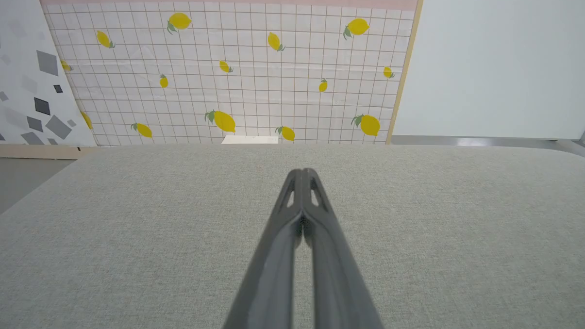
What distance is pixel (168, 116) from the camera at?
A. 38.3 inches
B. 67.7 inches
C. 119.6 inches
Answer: A.
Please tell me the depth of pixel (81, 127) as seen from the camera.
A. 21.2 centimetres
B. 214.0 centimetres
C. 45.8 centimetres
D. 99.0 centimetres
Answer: D.
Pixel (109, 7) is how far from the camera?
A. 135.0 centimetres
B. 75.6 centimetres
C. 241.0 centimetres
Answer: B.
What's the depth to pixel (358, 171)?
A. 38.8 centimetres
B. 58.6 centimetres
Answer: A.
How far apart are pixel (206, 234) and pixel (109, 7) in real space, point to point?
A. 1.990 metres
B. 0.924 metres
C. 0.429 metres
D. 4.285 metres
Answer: B.
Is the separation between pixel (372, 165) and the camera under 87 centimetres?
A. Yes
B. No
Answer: A.
